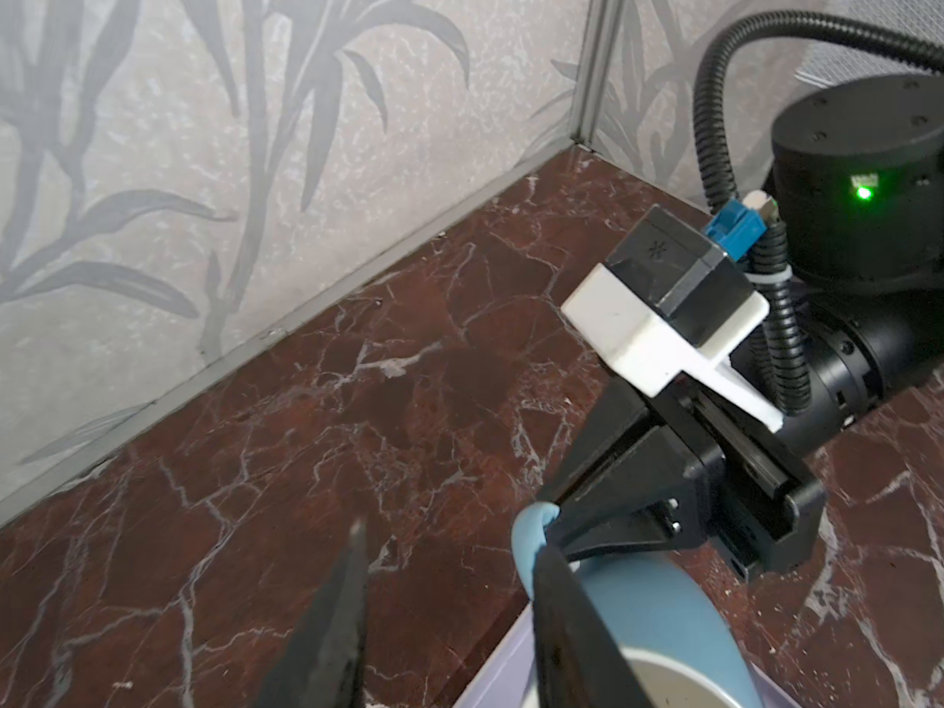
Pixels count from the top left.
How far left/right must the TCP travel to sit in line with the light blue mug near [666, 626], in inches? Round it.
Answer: 3 inches to the right
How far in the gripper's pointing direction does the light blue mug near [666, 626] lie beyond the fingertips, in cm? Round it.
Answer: 4 centimetres
